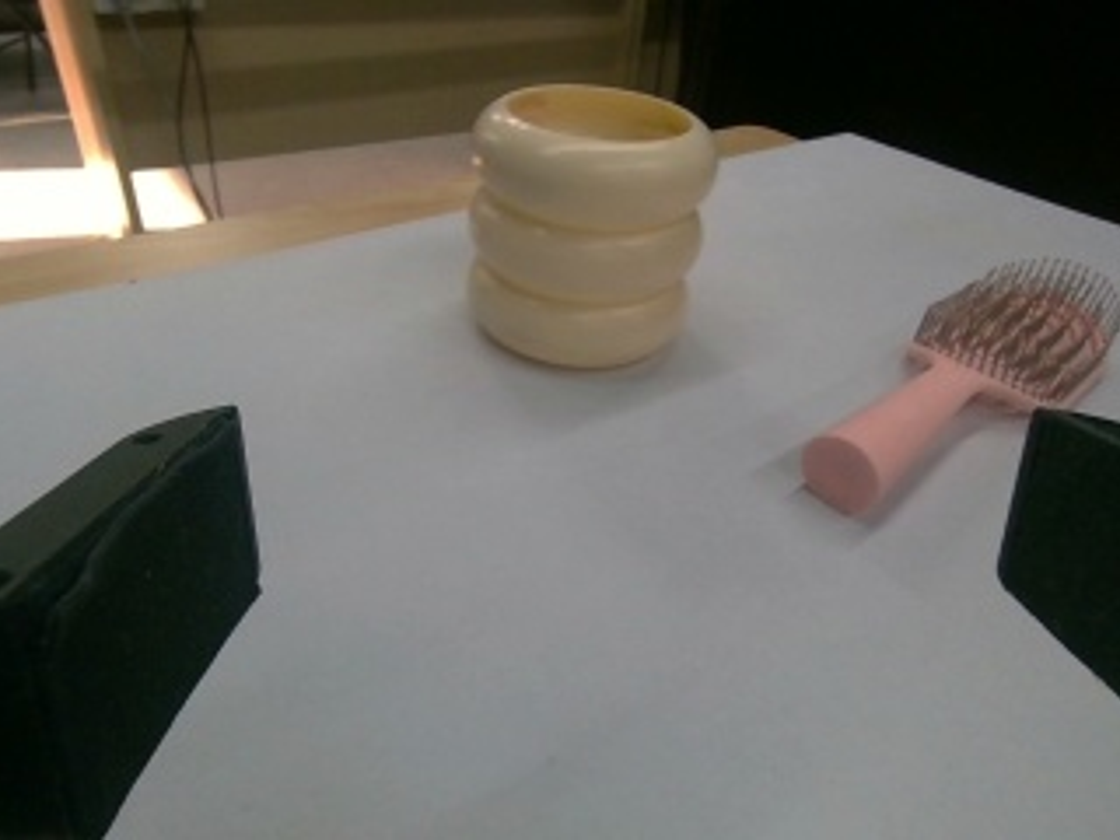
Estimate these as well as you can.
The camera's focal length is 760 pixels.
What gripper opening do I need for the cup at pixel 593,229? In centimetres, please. 9.6 cm
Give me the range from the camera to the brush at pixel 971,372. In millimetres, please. 318 mm
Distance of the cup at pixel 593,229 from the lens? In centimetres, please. 29.3 cm
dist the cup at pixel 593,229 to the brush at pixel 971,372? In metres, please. 0.172 m
